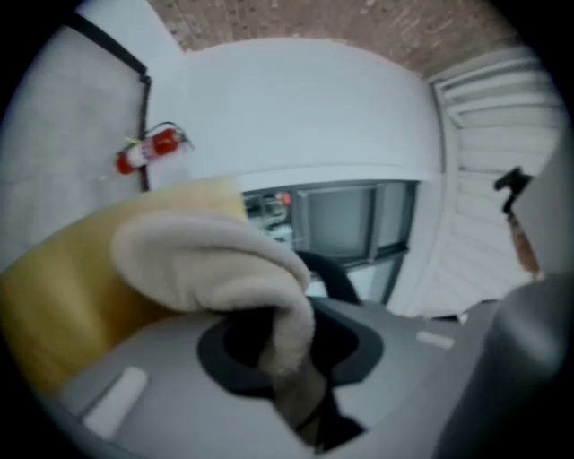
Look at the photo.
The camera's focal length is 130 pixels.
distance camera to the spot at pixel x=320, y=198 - 1154 millimetres
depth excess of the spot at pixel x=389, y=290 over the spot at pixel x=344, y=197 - 428 millimetres
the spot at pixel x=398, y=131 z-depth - 698 millimetres
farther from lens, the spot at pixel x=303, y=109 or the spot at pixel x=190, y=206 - the spot at pixel x=303, y=109
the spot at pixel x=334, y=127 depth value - 662 millimetres
